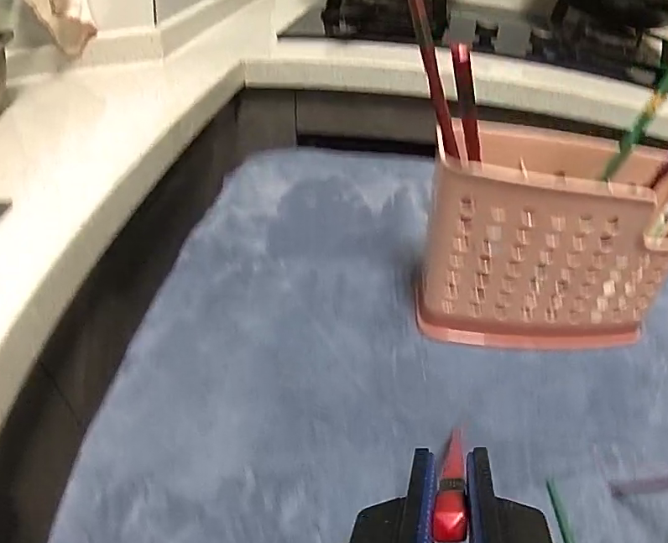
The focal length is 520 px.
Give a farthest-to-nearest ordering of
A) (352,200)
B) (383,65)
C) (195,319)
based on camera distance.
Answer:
(383,65) → (352,200) → (195,319)

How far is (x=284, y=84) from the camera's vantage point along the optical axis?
2.374 feet

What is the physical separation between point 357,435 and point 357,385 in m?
0.039

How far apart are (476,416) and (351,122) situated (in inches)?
21.44

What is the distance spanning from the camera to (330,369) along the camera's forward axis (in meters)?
0.362

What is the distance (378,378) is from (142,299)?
30.9 centimetres

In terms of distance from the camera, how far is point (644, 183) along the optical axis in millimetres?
334

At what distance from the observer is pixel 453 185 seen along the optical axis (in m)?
0.299

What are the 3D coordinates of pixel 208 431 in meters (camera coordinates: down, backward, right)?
(0.103, -0.327, -0.087)

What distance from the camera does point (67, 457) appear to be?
0.403m

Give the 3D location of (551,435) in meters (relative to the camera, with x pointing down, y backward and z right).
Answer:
(0.110, -0.312, 0.144)

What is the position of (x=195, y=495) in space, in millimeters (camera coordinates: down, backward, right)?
(134, -293, -92)

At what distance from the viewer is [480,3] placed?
1076 mm

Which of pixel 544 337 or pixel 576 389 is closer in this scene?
pixel 576 389

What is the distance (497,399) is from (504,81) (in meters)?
0.499

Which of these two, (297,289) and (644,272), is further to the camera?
(297,289)

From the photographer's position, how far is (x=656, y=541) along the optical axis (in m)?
0.243

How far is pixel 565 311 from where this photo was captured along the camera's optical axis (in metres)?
0.349

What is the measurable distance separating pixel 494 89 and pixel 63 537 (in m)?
0.707

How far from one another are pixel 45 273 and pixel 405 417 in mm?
291

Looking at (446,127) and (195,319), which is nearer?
(446,127)

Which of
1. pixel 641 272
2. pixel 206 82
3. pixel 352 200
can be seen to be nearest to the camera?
pixel 641 272

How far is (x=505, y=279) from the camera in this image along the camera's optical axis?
336mm
